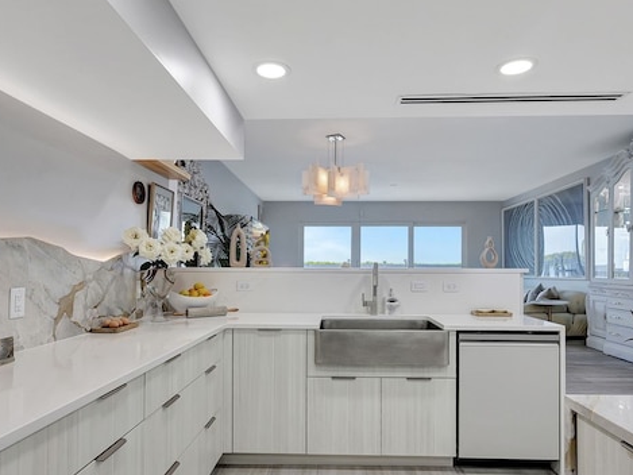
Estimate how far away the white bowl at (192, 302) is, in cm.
253.3
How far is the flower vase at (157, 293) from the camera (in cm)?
267.0
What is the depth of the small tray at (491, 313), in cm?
274.6
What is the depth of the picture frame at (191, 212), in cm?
393.8
